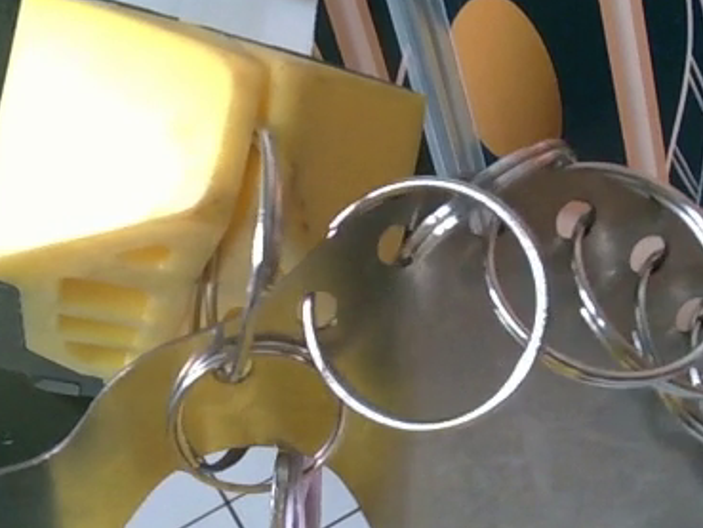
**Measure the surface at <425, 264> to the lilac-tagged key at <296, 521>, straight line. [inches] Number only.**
1.3

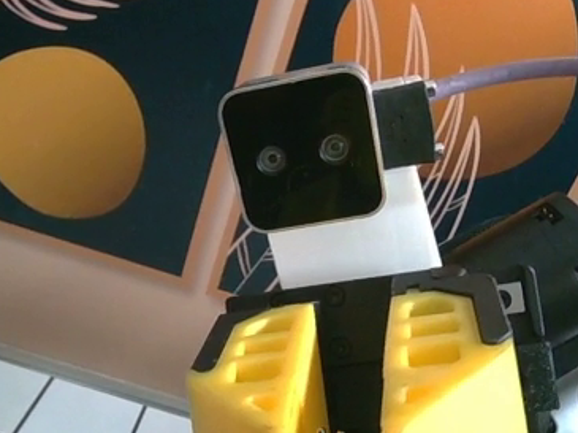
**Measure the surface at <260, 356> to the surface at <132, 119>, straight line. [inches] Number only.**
21.0

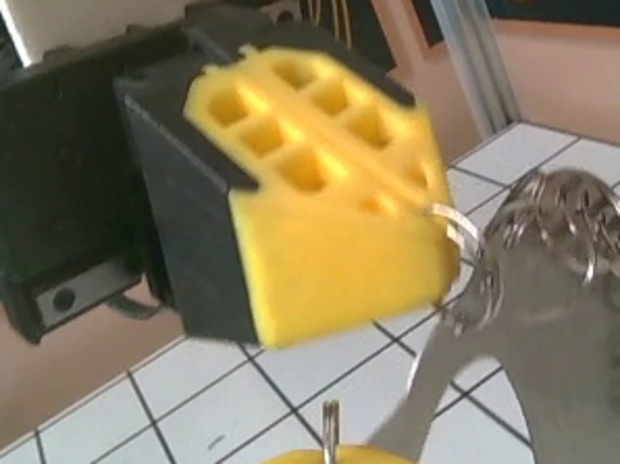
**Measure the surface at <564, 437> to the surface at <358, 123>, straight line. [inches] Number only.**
3.1

